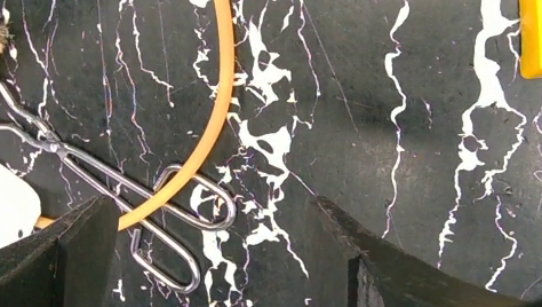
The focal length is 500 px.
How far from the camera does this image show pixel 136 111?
0.27m

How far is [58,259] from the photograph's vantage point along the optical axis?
0.10 metres

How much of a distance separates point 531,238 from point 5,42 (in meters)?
0.29

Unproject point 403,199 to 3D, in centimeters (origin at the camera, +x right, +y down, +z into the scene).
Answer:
(6.1, 2.1, 23.6)

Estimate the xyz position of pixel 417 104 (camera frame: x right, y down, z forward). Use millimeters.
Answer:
(64, -21, 222)

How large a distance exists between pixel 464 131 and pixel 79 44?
205 millimetres

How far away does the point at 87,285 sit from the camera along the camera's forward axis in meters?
0.12

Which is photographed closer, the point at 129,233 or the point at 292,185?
the point at 292,185

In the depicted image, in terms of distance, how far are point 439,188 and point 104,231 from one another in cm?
15.4

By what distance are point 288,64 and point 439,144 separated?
77 mm

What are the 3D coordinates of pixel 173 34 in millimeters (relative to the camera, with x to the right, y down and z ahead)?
(-51, -61, 252)

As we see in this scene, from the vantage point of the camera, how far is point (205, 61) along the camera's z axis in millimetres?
249

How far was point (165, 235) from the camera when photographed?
28.5 centimetres

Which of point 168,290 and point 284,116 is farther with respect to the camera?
point 168,290

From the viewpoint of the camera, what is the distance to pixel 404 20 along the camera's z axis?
0.21 metres

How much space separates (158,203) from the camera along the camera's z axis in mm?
271

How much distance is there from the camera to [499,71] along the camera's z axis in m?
0.21

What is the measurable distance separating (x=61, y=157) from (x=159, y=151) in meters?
0.07

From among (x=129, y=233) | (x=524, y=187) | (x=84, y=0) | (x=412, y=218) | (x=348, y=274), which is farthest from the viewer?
(x=129, y=233)

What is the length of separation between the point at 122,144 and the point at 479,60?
7.45 inches

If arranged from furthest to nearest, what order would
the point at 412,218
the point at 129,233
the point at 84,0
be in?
the point at 129,233
the point at 84,0
the point at 412,218

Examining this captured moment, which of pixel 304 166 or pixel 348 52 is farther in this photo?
pixel 304 166

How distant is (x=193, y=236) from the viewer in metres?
0.28
